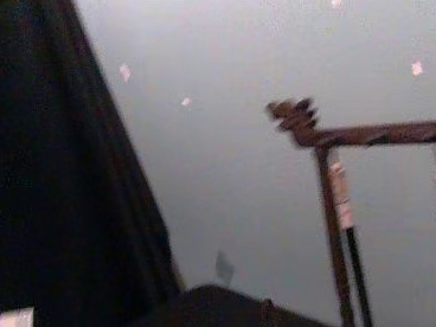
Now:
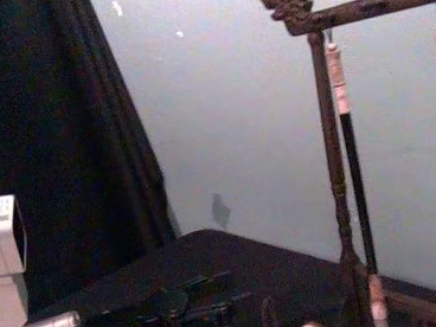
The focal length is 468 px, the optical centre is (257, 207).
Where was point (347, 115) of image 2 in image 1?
[351, 228]
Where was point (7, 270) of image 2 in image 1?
out of view
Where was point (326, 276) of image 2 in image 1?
out of view
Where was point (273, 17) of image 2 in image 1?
[280, 126]
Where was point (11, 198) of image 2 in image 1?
[30, 313]
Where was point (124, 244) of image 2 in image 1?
[128, 297]
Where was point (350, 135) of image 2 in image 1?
[353, 244]
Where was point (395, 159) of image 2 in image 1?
[396, 239]
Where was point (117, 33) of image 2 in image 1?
[125, 95]
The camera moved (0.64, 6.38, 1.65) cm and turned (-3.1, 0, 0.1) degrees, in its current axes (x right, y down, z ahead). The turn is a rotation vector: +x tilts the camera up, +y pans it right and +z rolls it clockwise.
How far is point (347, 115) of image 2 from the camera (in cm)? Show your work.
In image 1: (351, 228)
Lens distortion: small
With the camera's turn undone = (351, 228) rotated by (3.1, 0, -0.1) degrees = (351, 203)
Disparity in y = 203 - 115 = 88 px
Pixels from centre = 203 - 207 = -4 px
Depth = (focal length * move down - pixels from centre * move ahead) / disparity = (468 * 6.38 - (-4) * 1.65) / 88 = (2985.84 - (-6.6)) / 88 = 2992.44 / 88 = 34.0 cm
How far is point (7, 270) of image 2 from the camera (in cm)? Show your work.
In image 1: out of view, so can't triangulate
Estimated depth: about 30.8 cm
